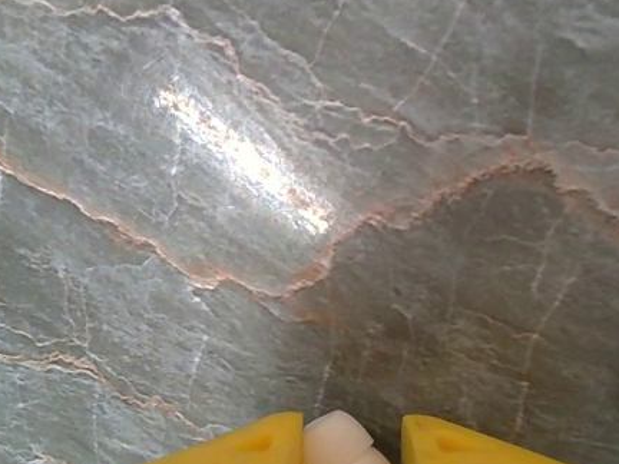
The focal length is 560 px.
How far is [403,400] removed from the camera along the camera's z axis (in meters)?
0.09

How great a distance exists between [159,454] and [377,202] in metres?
0.07

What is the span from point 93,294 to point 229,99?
46 mm

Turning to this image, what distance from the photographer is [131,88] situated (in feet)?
0.29

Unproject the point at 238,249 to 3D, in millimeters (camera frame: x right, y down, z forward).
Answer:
(-11, 3, 92)

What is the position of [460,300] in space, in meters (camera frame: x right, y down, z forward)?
(0.022, 0.010, 0.082)

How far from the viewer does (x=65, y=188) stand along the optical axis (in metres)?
0.10

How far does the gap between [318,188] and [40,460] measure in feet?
0.30

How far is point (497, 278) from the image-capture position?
79 mm

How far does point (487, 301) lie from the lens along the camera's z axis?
0.264 feet

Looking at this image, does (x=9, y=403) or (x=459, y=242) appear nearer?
(x=459, y=242)

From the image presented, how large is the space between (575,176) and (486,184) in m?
0.01

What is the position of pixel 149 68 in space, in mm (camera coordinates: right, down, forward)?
(-24, -25, 87)

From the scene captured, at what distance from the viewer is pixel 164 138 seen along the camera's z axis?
0.295ft

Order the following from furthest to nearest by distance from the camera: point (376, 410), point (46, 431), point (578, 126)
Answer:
point (46, 431) → point (376, 410) → point (578, 126)

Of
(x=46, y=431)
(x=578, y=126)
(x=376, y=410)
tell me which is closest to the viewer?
(x=578, y=126)

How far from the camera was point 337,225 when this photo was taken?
85mm

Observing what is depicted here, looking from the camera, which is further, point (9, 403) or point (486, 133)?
point (9, 403)

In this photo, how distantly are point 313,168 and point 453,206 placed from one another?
0.070 feet

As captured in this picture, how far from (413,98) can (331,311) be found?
1.41 inches

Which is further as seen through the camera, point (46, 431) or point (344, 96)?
point (46, 431)

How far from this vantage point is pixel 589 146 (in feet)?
0.23

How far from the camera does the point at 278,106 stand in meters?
0.08
